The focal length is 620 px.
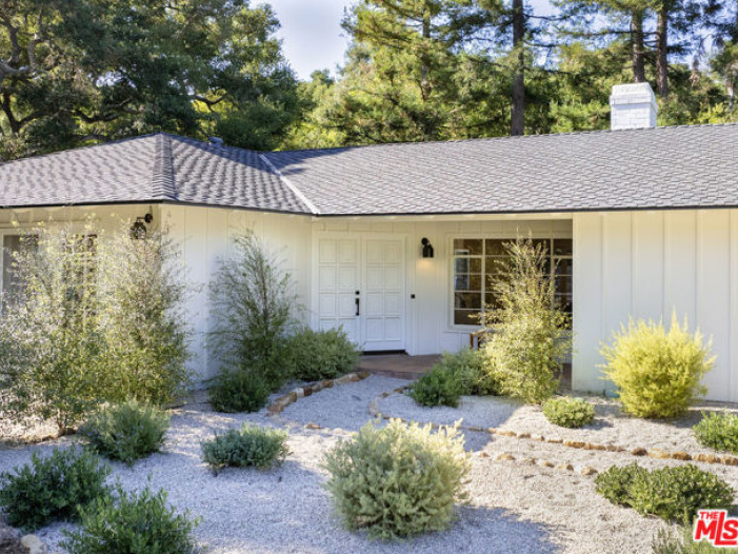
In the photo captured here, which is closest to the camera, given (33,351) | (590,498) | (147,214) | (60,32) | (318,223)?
(590,498)

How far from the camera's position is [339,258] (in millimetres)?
11217

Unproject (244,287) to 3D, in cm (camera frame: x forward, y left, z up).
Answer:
(864, 173, -14)

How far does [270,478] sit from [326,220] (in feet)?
21.1

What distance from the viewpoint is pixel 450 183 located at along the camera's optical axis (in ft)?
33.9

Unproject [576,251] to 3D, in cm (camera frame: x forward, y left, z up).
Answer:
(872, -290, 36)

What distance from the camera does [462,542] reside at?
3941mm

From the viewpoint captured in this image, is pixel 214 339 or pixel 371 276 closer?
pixel 214 339

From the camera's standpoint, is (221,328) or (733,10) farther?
(733,10)

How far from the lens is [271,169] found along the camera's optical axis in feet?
41.2

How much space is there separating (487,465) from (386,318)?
6.17m

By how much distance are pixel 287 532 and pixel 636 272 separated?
6.25 meters

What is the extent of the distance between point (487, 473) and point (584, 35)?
1816cm

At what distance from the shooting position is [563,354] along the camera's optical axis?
7.77 metres

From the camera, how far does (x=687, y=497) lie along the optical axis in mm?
4252

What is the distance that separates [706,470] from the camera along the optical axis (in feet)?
17.8

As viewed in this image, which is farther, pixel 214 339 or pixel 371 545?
pixel 214 339

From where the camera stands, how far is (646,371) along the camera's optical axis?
6777 millimetres

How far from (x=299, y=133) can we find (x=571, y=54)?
1210cm

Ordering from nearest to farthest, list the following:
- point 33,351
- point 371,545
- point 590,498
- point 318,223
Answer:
1. point 371,545
2. point 590,498
3. point 33,351
4. point 318,223

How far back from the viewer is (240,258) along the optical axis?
9.42m

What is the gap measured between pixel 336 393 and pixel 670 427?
4.16 metres

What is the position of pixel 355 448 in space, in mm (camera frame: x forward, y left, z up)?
(4281, 94, -1177)
